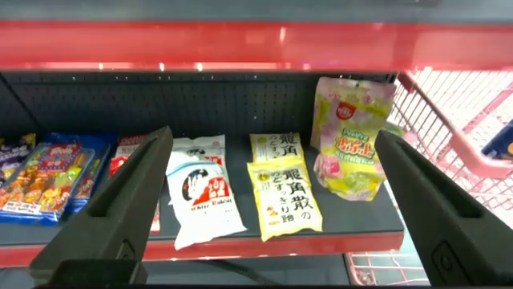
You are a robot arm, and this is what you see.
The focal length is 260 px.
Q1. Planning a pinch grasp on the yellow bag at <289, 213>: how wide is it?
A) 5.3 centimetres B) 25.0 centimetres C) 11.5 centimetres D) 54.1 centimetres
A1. C

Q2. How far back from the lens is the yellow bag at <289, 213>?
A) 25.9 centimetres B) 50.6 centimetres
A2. B

